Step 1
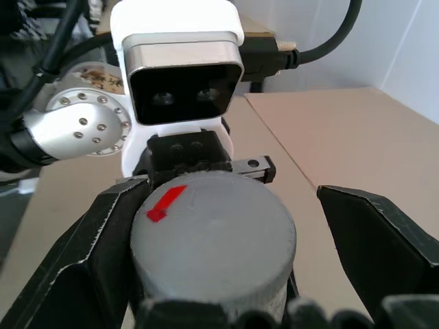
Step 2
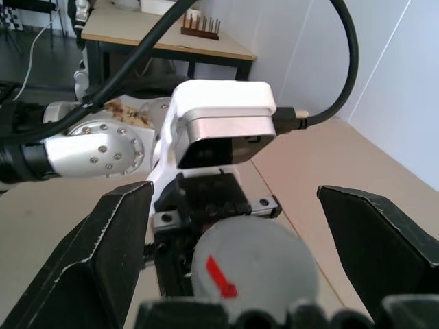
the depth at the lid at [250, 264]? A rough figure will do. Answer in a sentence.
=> The lid at [250, 264] sits about 10 centimeters away.
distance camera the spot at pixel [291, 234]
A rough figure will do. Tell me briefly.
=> Around 12 centimeters.
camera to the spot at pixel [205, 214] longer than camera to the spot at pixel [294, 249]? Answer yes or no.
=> Yes
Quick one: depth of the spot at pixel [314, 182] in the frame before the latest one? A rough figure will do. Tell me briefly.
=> 44 centimeters, roughly.
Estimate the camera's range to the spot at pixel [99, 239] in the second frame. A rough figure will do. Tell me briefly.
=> Around 6 centimeters.
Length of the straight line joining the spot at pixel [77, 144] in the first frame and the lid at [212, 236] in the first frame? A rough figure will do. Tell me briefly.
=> approx 15 centimeters
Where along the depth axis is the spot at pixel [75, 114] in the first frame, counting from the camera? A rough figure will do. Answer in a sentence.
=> It's 18 centimeters away.
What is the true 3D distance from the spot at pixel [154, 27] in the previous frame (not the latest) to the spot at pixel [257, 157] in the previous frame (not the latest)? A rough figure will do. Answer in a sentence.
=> It comes to 8 centimeters.
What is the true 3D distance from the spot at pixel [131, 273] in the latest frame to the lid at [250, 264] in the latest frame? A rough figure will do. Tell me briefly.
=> About 4 centimeters, straight-line.
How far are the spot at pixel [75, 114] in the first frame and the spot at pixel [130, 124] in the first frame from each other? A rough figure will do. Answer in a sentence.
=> I'd say 4 centimeters.
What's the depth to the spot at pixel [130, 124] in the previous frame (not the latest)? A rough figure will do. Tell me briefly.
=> 19 centimeters from the camera.
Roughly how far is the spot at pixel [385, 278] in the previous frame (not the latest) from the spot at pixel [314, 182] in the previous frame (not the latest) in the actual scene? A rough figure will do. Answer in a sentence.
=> They're about 39 centimeters apart.
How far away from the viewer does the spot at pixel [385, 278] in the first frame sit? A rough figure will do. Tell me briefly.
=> 7 centimeters.
